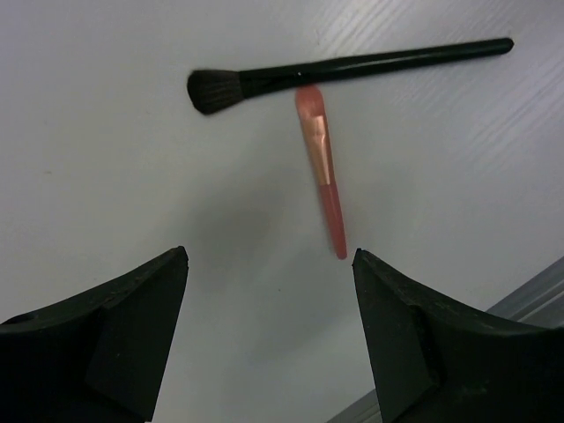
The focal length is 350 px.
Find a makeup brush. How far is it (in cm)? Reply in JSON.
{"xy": [321, 167], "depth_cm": 20.6}
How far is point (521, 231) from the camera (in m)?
0.210
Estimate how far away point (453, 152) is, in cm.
19.8
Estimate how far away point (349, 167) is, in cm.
20.9
